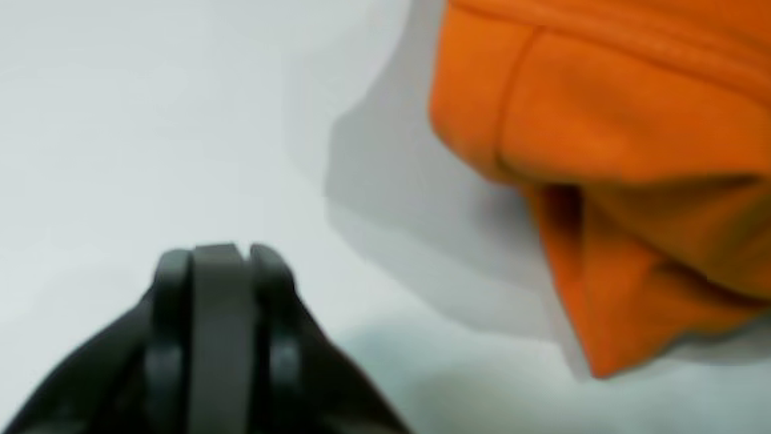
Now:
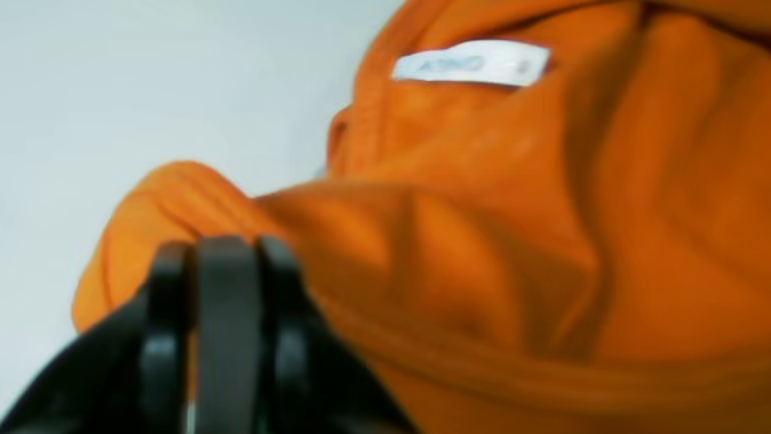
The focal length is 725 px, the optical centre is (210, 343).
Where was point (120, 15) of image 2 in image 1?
out of view
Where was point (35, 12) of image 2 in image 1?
out of view
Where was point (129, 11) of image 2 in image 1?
out of view
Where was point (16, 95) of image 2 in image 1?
out of view
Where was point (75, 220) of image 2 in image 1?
out of view
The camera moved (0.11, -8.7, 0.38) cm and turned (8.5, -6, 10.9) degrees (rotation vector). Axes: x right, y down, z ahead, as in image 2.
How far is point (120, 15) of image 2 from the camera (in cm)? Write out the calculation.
Same point in image 1: out of view, so can't triangulate
Depth ≈ 22.6 cm
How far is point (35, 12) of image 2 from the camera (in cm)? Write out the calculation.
Same point in image 1: out of view, so can't triangulate
Depth ≈ 22.6 cm
